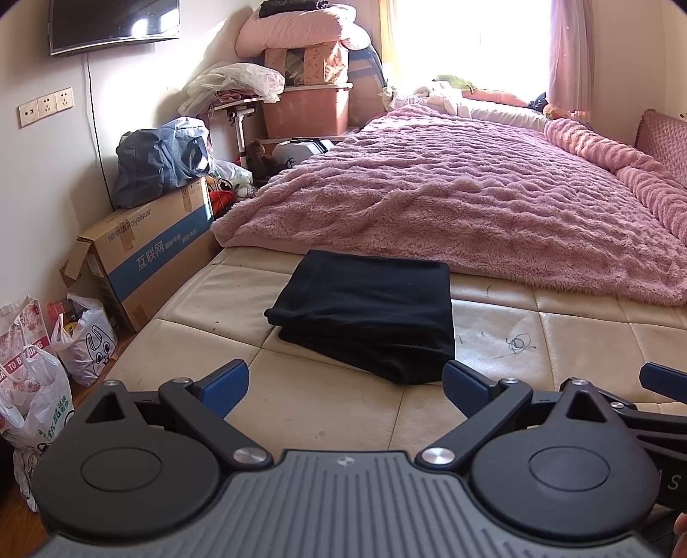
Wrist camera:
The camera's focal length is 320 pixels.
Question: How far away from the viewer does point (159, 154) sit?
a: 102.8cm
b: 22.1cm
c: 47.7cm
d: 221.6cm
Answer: a: 102.8cm

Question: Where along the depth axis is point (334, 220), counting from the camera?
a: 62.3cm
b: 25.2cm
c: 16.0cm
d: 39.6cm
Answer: a: 62.3cm

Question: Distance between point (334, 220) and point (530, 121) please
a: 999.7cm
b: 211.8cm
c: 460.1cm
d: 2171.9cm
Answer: b: 211.8cm

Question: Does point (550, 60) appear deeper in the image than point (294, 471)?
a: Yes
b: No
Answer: a: Yes

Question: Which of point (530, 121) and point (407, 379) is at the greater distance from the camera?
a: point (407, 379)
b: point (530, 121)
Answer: b: point (530, 121)

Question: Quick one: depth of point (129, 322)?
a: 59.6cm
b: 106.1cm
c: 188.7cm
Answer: b: 106.1cm

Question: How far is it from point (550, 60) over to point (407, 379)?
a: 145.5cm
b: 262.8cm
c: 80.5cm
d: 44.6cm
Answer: b: 262.8cm

